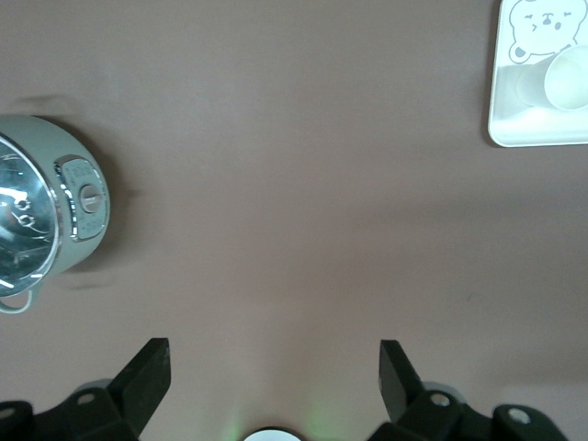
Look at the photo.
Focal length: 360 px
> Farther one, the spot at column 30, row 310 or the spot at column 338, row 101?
spot at column 30, row 310
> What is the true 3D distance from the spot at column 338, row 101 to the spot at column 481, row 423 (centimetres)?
49.4
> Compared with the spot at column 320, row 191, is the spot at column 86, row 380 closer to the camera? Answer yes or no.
No.
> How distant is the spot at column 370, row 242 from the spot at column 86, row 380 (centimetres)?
61.0
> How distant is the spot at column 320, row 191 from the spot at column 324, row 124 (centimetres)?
10.4
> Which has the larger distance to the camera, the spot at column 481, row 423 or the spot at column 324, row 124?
spot at column 324, row 124
